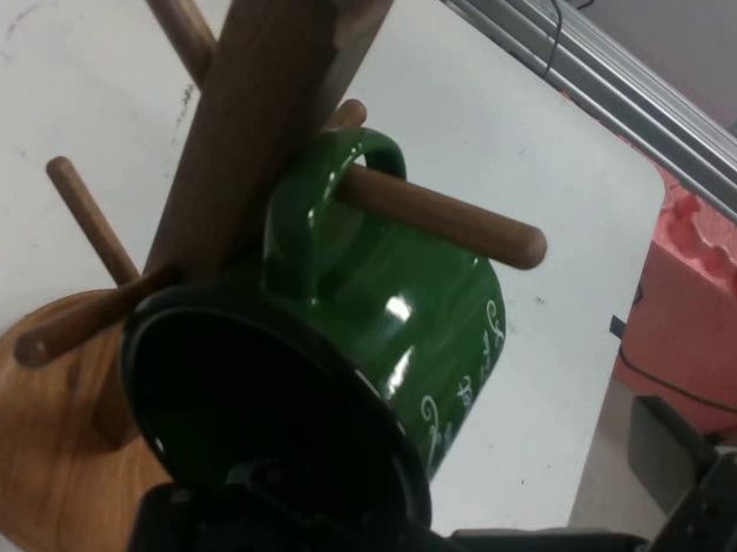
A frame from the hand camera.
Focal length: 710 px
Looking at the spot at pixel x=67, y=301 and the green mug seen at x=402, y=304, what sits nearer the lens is the green mug seen at x=402, y=304.
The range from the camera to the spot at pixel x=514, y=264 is 5.9 inches.
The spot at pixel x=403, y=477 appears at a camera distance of 6.1 inches.
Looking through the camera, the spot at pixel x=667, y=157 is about 35.8 inches away.
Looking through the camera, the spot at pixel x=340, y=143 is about 6.4 inches away.
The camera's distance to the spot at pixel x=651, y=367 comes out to 50.8 inches.
